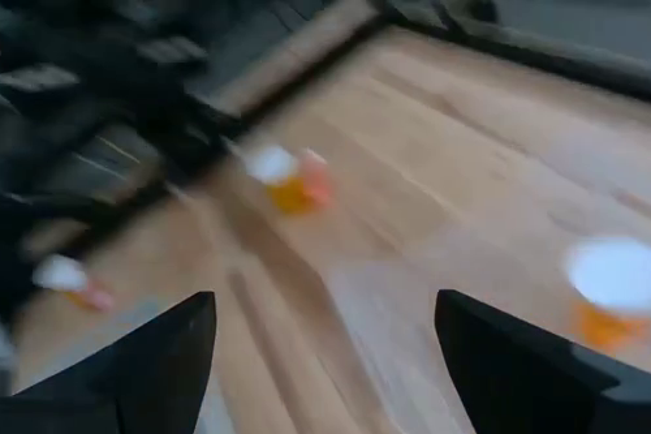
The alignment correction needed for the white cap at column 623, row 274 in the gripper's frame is 17.1 centimeters to the right and 4.6 centimeters down.
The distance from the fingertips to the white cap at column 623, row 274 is 20.9 centimeters.
